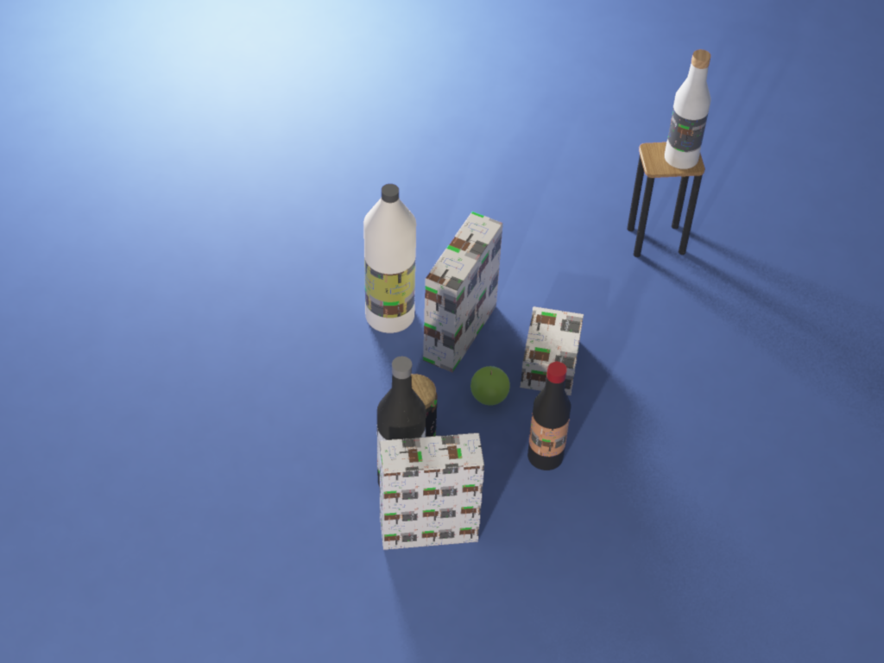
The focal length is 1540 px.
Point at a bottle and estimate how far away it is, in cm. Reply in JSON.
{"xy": [389, 262], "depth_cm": 258.3}
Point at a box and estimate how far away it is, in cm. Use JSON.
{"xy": [551, 345], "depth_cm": 261.8}
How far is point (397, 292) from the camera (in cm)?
264.3
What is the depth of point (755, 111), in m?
3.126
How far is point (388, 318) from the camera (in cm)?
269.2
